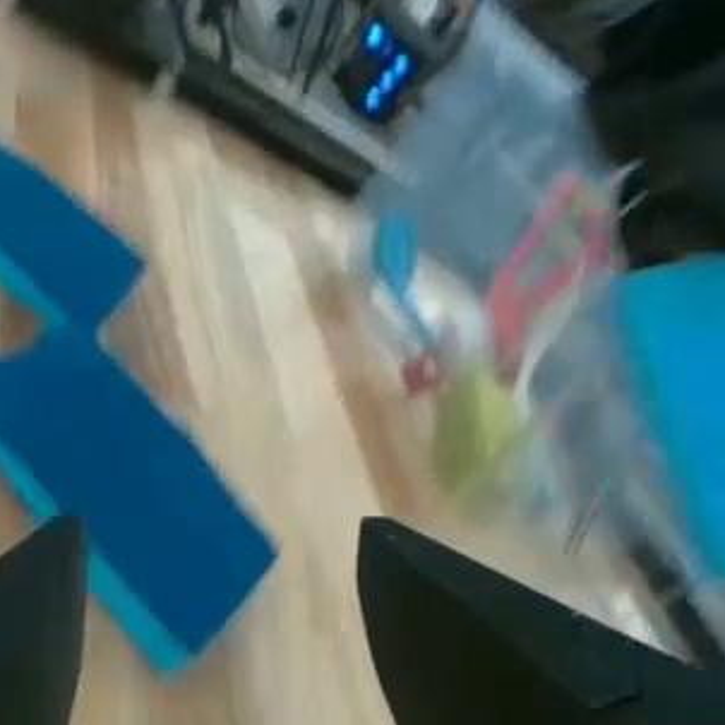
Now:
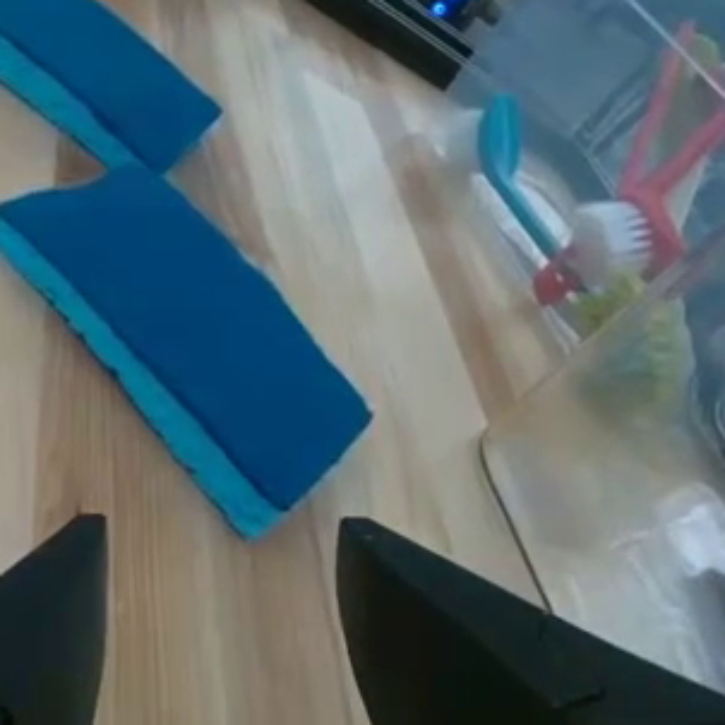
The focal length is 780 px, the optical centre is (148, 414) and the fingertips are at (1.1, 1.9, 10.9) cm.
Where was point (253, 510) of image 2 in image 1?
[167, 653]
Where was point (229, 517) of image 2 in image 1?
[146, 659]
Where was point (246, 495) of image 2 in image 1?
[161, 638]
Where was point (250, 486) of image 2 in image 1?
[165, 629]
